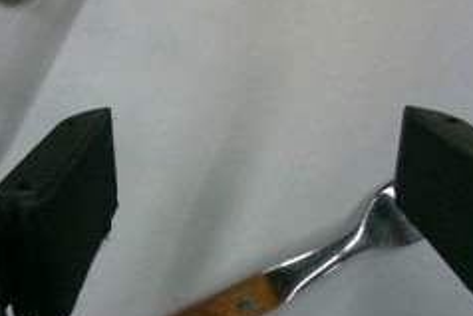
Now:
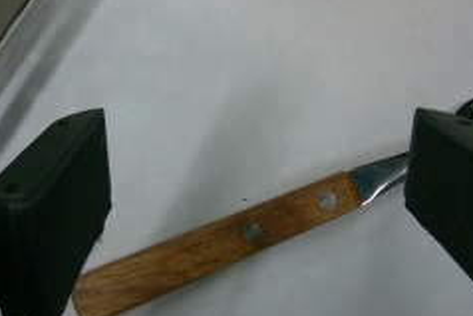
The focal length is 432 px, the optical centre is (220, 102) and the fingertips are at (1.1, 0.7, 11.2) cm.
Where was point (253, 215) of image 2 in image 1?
out of view
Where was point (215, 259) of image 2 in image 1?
out of view
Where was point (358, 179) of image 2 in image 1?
[276, 280]
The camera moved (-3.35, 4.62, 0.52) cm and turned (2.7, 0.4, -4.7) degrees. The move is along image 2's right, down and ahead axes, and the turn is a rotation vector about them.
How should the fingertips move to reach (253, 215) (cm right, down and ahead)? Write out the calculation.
In image 1: out of view, so can't triangulate
Estimated depth ≈ 14.1 cm
Right of the camera = (x − centre x) × depth / focal length = (253 − 220) × 14.1 / 432 = 1.1 cm
Down from the camera = (y − centre y) × depth / focal length = (215 − 102) × 14.1 / 432 = 3.7 cm
From the fingertips = (right, down, depth) − fingertips = (1.1, 3.7, 14.1) − (1.1, 0.7, 11.2) = (0.0, 3.0, 2.9) cm
Is that point where the fingertips would close? no
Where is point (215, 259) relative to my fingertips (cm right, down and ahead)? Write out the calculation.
In image 1: out of view, so can't triangulate
Estimated depth ≈ 13.8 cm
Right of the camera = (x − centre x) × depth / focal length = (215 − 220) × 13.8 / 432 = -0.2 cm
Down from the camera = (y − centre y) × depth / focal length = (259 − 102) × 13.8 / 432 = 5.0 cm
From the fingertips = (right, down, depth) − fingertips = (-0.2, 5.0, 13.8) − (1.1, 0.7, 11.2) = (-1.3, 4.3, 2.6) cm
Is that point where the fingertips would close? no
